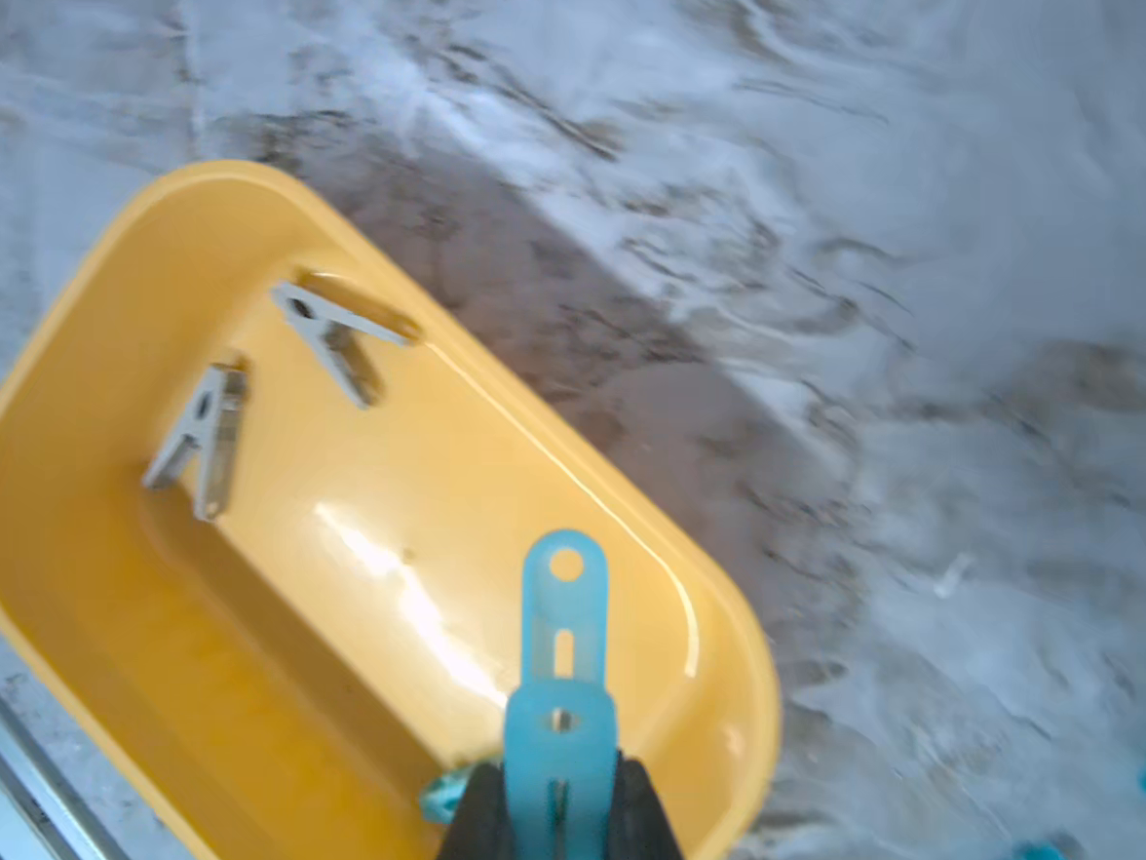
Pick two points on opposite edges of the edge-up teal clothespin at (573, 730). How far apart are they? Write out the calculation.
Actual size ~ 1.4 cm
Opposite edges: (504, 730), (617, 730)
Size in the image = 617 - 504 = 113 px
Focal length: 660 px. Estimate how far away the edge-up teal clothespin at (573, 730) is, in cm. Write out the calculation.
Depth = focal length * actual size / size in the image = 660 * 1.4 / 113 = 8.2 cm
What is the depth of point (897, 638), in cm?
22.6
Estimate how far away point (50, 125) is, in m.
0.281
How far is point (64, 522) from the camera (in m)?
0.242
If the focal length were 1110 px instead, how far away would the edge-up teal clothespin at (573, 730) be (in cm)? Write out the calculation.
Depth = focal length * actual size / size in the image = 1110 * 1.4 / 113 = 13.8 cm
